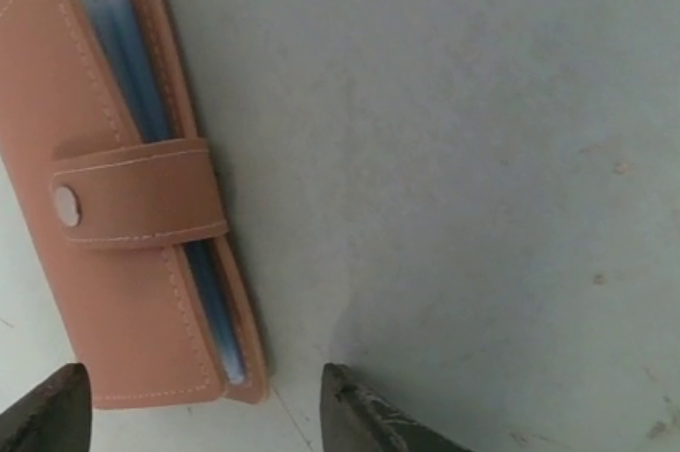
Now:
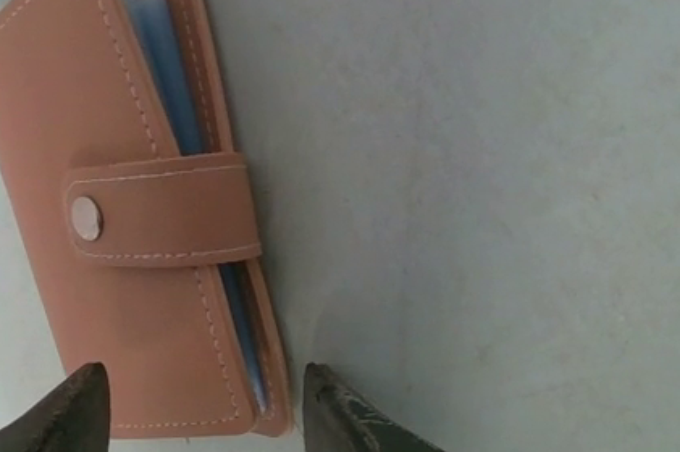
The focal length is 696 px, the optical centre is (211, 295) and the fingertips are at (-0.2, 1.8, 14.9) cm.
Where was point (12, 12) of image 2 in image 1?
out of view
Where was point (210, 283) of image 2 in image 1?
[175, 261]
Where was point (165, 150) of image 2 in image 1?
[128, 140]
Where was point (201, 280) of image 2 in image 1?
[167, 259]
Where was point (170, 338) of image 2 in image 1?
[148, 314]
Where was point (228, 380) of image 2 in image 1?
[197, 351]
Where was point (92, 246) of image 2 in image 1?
[75, 231]
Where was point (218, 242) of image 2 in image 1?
[180, 223]
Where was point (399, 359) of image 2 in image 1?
[355, 326]
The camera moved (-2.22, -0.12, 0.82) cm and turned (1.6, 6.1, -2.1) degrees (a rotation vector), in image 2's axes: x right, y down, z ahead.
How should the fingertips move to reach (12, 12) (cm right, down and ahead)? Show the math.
Match in image 1: out of view, so can't triangulate
Estimated depth: about 15.3 cm
Right of the camera = (x - centre x) * depth / focal length = (12 - 211) * 15.3 / 696 = -4.4 cm
Down from the camera = (y - centre y) * depth / focal length = (12 - 295) * 15.3 / 696 = -6.2 cm
Offset = (right, down, depth) - fingertips = (-4.4, -6.2, 15.3) - (-0.2, 1.8, 14.9) = (-4.2, -8.0, 0.4) cm
Between the fingers? no
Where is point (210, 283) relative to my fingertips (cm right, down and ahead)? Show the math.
Match in image 1: (175, 261)
Lens distortion: small
Corrected for the turn = (175, 261) rotated by (-1.6, -6.1, 2.1) degrees = (101, 278)
Disparity in x = 101 - 210 = -109 px
Pixels from centre = 101 - 211 = -110 px
Depth = (focal length * move right - pixels from centre * move ahead) / disparity = (696 * (-2.22) - (-110) * 0.82) / (-109) = (-1545.12 - (-90.2)) / (-109) = -1454.92 / (-109) = 13.3 cm
Right of the camera = (x - centre x) * depth / focal length = (210 - 211) * 13.3 / 696 = 0.0 cm
Down from the camera = (y - centre y) * depth / focal length = (283 - 295) * 13.3 / 696 = -0.2 cm
Offset = (right, down, depth) - fingertips = (0.0, -0.2, 13.3) - (-0.2, 1.8, 14.9) = (0.2, -2.0, -1.6) cm
Between the fingers? no
